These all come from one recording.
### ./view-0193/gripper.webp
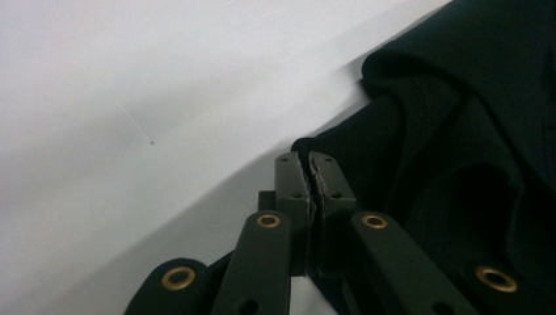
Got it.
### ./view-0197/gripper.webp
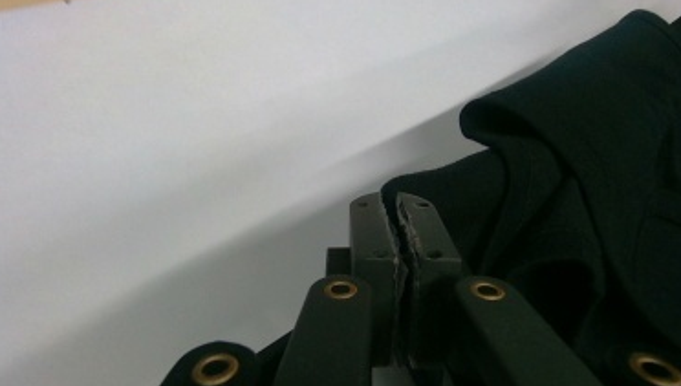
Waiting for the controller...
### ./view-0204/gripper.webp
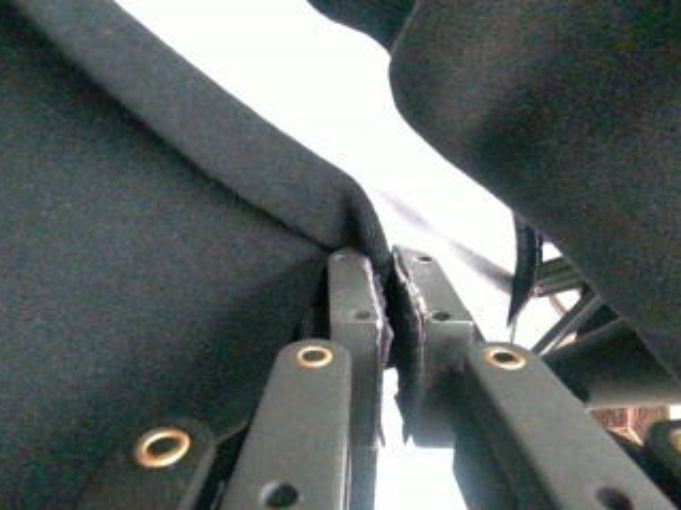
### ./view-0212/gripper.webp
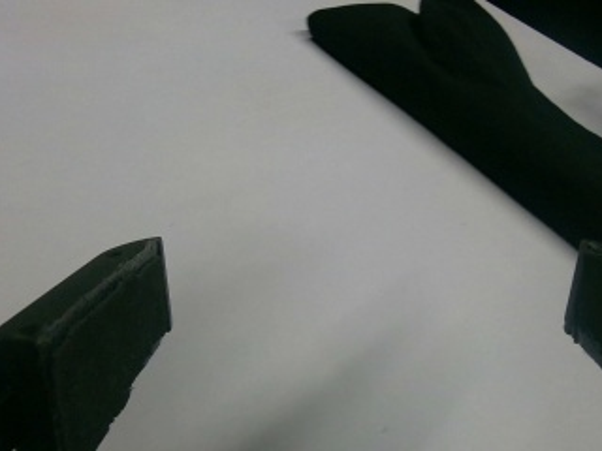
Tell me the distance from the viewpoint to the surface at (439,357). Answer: 17.6 centimetres.
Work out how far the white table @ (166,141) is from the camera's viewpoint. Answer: 22.9 centimetres.
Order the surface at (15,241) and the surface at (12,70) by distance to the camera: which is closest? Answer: The surface at (15,241).
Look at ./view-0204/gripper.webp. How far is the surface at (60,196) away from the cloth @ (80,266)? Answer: 1.5 centimetres.
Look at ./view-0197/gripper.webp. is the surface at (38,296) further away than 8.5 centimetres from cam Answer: Yes.
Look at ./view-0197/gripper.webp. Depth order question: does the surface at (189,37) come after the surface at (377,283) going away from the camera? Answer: Yes.
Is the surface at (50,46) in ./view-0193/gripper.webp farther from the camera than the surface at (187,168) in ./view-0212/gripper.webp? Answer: No.
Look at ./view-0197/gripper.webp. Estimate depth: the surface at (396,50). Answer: 27.6 centimetres.
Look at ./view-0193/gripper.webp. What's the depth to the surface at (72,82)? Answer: 10.8 centimetres.
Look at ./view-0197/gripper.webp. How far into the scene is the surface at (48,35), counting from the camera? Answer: 21.5 centimetres.
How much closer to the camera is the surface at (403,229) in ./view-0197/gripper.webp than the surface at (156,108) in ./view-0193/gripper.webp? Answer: 2.0 centimetres.
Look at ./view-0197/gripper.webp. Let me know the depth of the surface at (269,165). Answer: 20.5 centimetres.
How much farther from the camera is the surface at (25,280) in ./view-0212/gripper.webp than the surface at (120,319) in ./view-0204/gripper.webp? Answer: 6.8 centimetres.
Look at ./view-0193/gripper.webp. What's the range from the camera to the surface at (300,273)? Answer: 8.2 centimetres.
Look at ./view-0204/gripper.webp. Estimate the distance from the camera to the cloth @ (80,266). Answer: 9.2 centimetres.
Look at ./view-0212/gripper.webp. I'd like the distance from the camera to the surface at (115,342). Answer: 7.2 centimetres.
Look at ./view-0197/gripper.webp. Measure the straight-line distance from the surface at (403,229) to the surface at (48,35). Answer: 22.7 centimetres.
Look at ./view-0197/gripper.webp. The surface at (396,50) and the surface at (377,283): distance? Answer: 23.0 centimetres.
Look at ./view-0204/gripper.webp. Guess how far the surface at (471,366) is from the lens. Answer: 7.2 centimetres.
